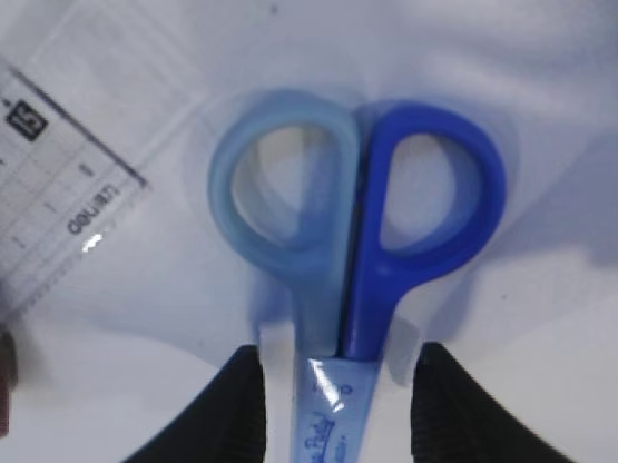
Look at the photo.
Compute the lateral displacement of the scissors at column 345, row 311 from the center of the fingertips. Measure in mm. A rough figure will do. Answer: right 2 millimeters
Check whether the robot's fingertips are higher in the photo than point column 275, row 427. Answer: yes
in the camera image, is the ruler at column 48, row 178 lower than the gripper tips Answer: no
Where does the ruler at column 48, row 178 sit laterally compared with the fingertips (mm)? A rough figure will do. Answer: left 46 millimeters
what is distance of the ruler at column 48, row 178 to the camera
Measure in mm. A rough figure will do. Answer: 88 millimeters
